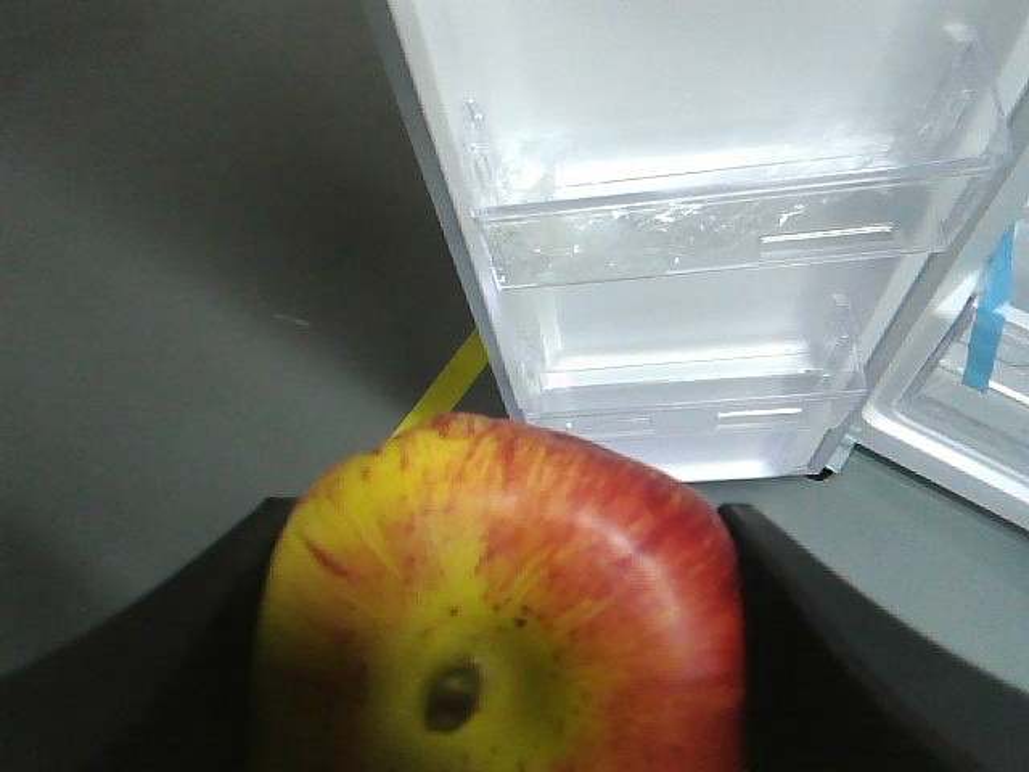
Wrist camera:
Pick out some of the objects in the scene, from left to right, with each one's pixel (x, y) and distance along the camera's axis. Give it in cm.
- yellow tape strip: [468, 361], 127.9 cm
- clear plastic drawer: [671, 160], 50.7 cm
- white refrigerator: [696, 242], 47.6 cm
- clear plastic drawer: [729, 373], 72.9 cm
- blue tape strip: [988, 330], 82.1 cm

